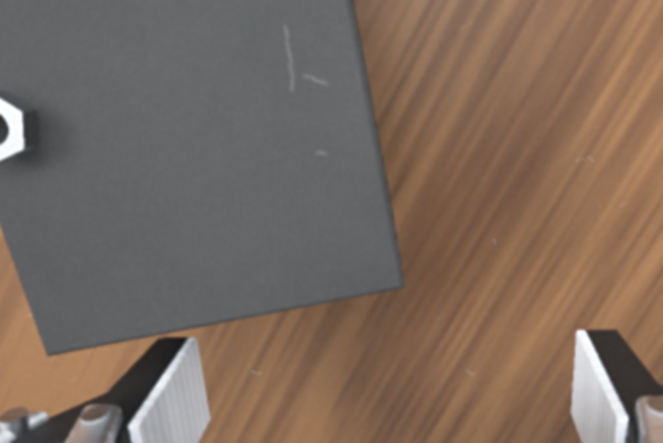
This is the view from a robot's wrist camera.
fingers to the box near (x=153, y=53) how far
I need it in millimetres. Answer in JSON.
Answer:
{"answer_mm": 87}
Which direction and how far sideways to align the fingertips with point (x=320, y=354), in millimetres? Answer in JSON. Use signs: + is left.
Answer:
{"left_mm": 24}
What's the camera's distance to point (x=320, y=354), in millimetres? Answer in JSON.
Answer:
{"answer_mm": 184}
